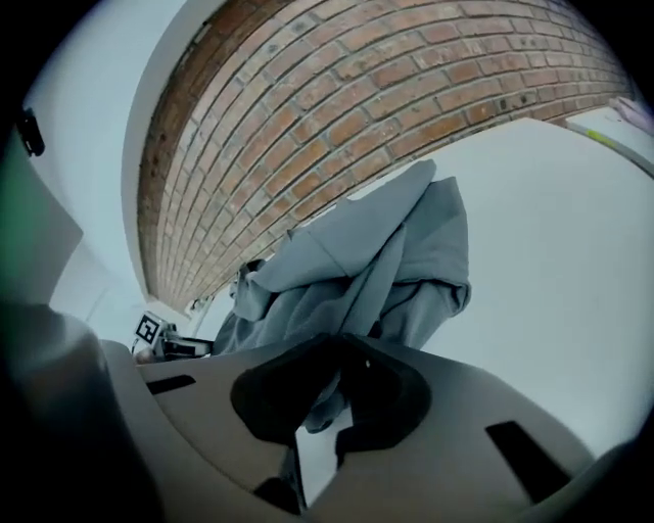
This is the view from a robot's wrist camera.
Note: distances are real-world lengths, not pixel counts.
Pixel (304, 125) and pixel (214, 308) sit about 0.951m from each other.
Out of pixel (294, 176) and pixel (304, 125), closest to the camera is pixel (304, 125).
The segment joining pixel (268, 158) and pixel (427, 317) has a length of 0.511m.
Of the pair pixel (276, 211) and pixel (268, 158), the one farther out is pixel (276, 211).
